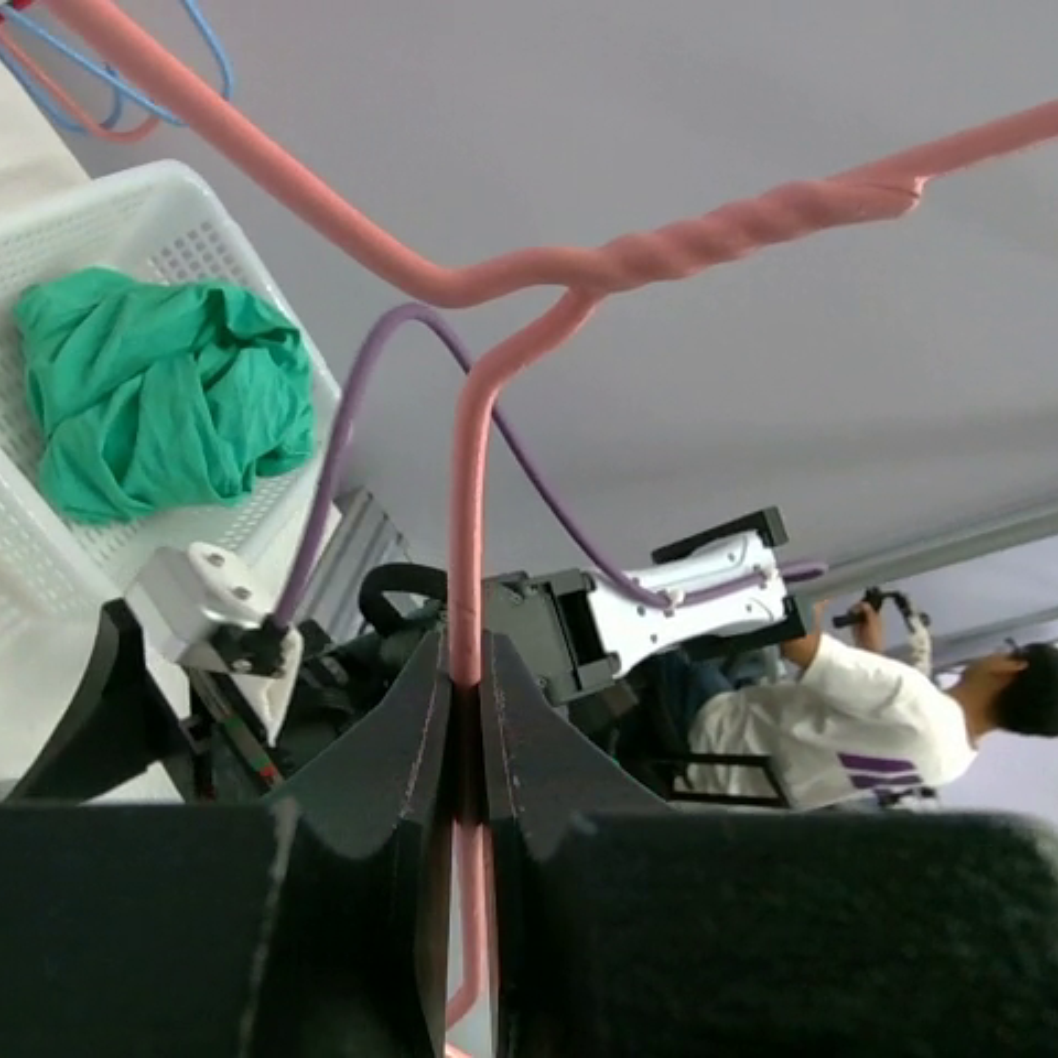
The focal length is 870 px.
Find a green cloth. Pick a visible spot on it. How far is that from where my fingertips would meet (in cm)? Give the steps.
Where the fingertips would meet: pixel (466, 642), depth ≈ 14.9 cm
Green cloth: pixel (166, 391), depth ≈ 59.6 cm
Ahead = object depth - fingertip depth = 59.6 - 14.9 = 44.7 cm
Right of the fingertips ≈ -21.3 cm
Down from the fingertips ≈ -12.2 cm
Distance = √(ahead² + right² + down²) = √(44.7² + (-21.3)² + (-12.2)²) = 51.0 cm
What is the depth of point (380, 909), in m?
0.049
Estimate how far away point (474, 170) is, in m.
0.740
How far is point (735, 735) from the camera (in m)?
2.153
